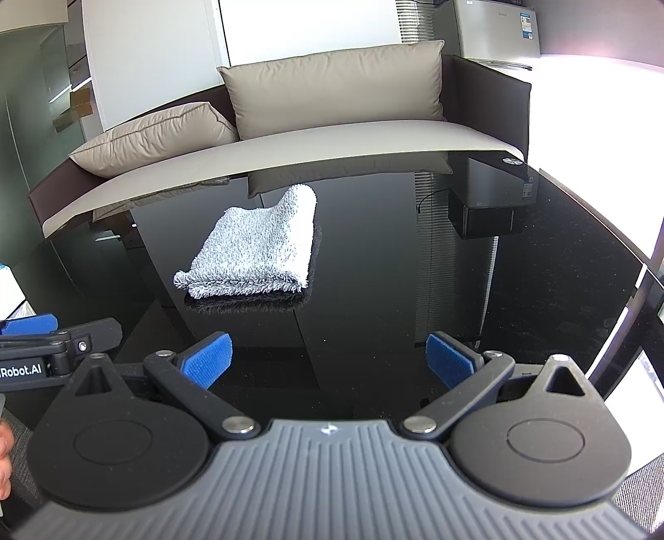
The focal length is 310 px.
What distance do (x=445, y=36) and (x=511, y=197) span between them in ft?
4.725

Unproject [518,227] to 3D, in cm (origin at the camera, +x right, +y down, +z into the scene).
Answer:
(20.6, -3.9, 28.8)

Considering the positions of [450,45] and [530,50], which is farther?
[450,45]

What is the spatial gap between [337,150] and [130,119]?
1.548 m

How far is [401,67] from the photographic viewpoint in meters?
1.022

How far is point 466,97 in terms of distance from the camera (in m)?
1.017

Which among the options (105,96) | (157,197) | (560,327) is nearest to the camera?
(560,327)

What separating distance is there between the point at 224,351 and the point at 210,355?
0.013 m

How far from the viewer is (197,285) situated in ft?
0.899

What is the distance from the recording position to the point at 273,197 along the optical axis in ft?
1.479

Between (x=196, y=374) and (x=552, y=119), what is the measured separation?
1729mm

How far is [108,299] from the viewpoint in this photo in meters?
0.298

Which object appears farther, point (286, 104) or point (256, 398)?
point (286, 104)

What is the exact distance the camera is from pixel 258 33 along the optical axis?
1.224 metres

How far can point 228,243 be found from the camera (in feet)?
1.045

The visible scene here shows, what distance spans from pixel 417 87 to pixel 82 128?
133.24 inches

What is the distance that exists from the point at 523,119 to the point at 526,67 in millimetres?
790

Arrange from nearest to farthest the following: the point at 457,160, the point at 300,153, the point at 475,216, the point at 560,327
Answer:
the point at 560,327
the point at 475,216
the point at 457,160
the point at 300,153

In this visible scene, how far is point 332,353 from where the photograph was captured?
7.74 inches

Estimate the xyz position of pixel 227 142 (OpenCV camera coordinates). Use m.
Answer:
(-0.476, -0.561, 1.300)

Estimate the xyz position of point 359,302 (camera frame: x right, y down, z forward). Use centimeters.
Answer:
(2.3, 3.0, 23.4)

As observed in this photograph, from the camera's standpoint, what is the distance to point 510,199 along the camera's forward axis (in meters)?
0.343

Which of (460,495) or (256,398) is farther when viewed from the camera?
(256,398)
